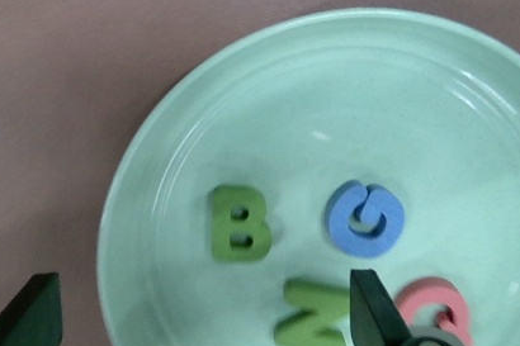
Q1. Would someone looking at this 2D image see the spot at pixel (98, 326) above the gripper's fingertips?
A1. no

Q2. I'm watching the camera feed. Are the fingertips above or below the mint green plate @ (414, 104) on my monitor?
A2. below

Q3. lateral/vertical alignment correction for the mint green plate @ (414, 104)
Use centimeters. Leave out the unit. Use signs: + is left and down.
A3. (-8.3, -5.4)

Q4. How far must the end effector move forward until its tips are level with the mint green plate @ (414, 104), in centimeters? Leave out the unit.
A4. 4.0

